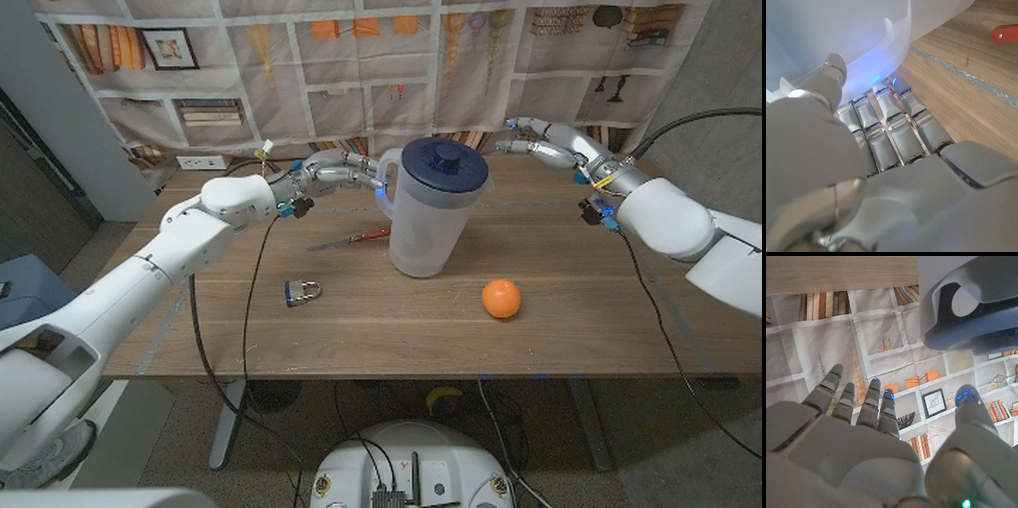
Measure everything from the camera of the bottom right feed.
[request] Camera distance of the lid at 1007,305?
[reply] 12.1 centimetres
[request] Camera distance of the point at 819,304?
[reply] 54.5 centimetres
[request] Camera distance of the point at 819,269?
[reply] 43.1 centimetres
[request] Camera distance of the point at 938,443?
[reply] 71.9 centimetres
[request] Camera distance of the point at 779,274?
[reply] 40.4 centimetres
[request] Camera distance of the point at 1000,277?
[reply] 12.2 centimetres
